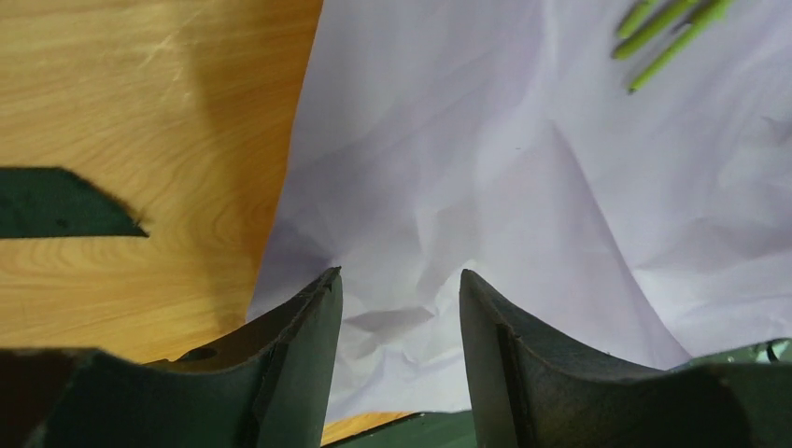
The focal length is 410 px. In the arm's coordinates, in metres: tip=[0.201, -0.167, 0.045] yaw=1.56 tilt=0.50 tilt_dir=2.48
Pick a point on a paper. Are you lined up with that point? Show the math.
Paper: pixel (482, 161)
Where the gripper would land: (378, 238)
Gap right in the picture ≈ 0.052 m
Gap up in the picture ≈ 0.027 m
Picture right, in the arm's axes = (cos(yaw), sin(yaw)) = (cos(1.56), sin(1.56)) = (0.011, 1.000)
Picture up, in the arm's axes = (-sin(yaw), cos(yaw)) = (-1.000, 0.011)
Move = gap right × picture right + gap up × picture up = 0.052 × (0.011, 1.000) + 0.027 × (-1.000, 0.011) = (-0.026, 0.052) m
Goal = tip + move = (0.201, -0.167) + (-0.026, 0.052) = (0.175, -0.115) m
Length of the move = √((-0.026)² + 0.052²) = 0.058 m
Lined up (within 0.02 m)? 0.058 ≥ 0.02, so no
